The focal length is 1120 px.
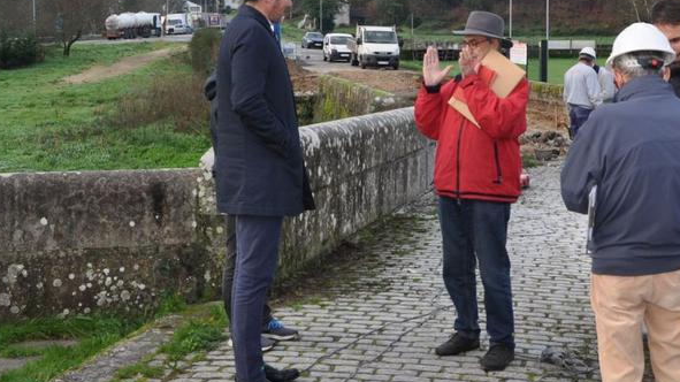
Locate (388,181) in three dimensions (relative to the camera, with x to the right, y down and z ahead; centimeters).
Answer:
(50, -10, 1170)

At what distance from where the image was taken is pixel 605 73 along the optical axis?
1634 centimetres

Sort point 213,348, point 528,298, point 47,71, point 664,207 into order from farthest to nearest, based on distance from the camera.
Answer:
point 47,71 > point 528,298 > point 213,348 > point 664,207

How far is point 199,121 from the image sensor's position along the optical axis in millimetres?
28290

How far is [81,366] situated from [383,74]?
3692cm

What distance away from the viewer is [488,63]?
19.9 ft

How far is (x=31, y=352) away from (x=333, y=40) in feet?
191

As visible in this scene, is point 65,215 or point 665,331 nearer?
point 665,331

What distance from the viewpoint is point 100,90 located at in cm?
4088

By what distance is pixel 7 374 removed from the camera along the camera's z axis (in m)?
6.26

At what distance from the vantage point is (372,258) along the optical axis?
950 cm

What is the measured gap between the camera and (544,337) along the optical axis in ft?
22.4

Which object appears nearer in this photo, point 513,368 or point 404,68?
point 513,368

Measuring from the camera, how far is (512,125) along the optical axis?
593 centimetres

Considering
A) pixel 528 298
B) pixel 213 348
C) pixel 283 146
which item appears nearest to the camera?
pixel 283 146

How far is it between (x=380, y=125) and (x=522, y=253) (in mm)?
2112

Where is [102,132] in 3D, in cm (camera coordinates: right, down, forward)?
(-594, -146, 2804)

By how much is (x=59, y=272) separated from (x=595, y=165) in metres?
4.42

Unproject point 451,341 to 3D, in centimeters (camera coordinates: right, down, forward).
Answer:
(63, 85, 632)

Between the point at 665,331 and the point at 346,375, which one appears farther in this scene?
the point at 346,375

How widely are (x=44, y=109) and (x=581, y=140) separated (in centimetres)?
3226

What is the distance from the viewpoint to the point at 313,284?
8.33 meters

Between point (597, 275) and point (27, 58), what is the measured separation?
56700mm
